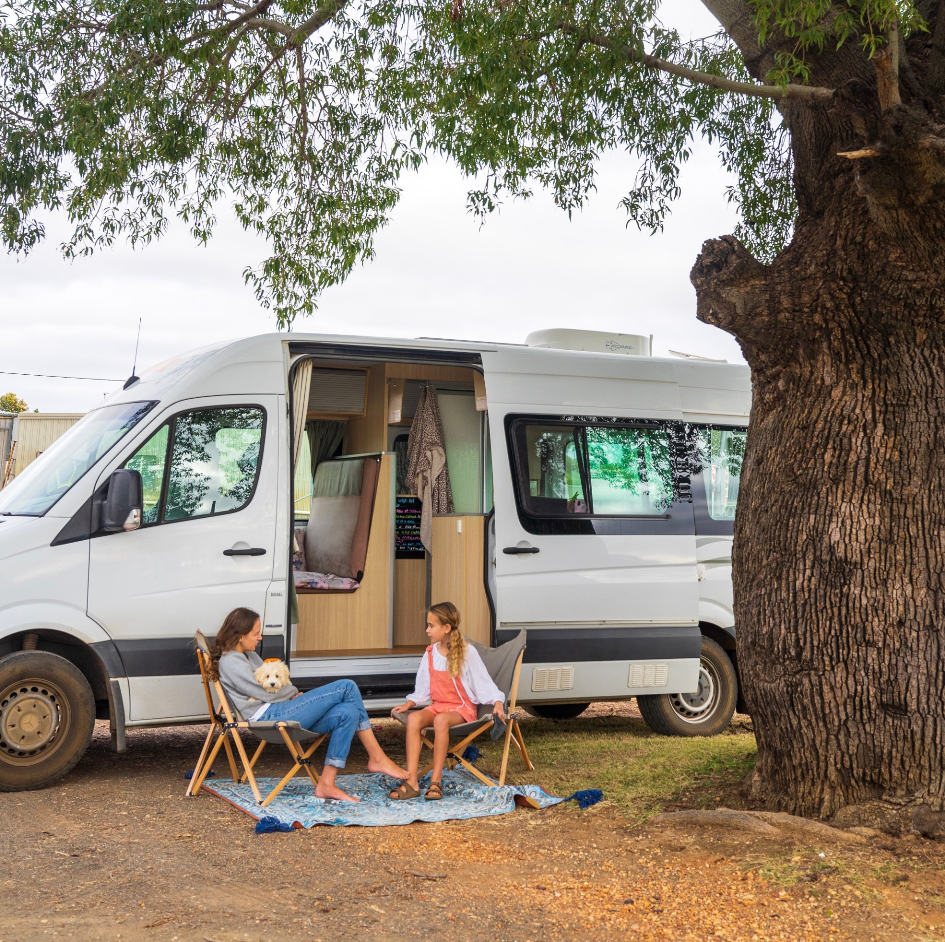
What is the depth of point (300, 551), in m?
8.742
